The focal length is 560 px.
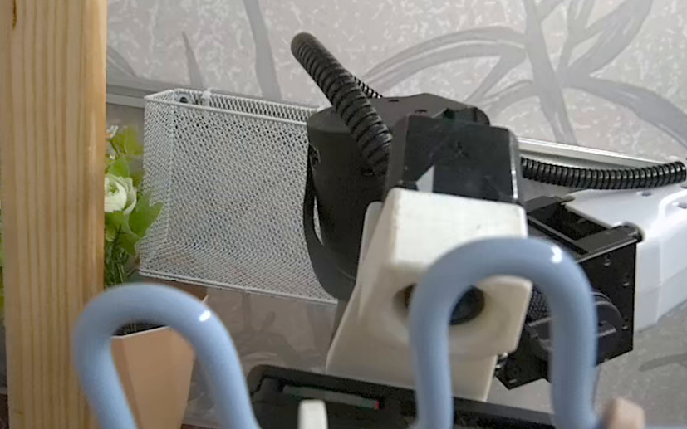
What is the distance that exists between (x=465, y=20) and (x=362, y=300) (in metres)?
0.568

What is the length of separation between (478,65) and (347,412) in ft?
1.779

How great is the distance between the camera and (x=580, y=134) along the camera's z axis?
2.162 ft

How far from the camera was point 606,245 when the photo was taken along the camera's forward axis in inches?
10.30

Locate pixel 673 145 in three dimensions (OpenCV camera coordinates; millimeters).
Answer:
(384, -75, 660)

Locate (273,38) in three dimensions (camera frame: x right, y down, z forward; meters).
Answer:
(-0.081, -0.188, 0.642)

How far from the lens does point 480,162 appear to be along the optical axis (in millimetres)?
130

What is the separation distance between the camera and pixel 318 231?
235mm

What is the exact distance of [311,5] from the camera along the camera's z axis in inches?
24.87

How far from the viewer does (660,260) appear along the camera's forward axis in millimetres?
274

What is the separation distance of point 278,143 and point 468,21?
25.0cm

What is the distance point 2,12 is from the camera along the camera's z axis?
250 mm

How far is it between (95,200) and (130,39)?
43.0 cm

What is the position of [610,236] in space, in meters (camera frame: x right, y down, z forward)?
(0.126, 0.010, 0.266)

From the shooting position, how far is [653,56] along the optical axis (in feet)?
2.078

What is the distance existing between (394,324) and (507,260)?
3.1 centimetres

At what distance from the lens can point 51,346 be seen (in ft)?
0.955
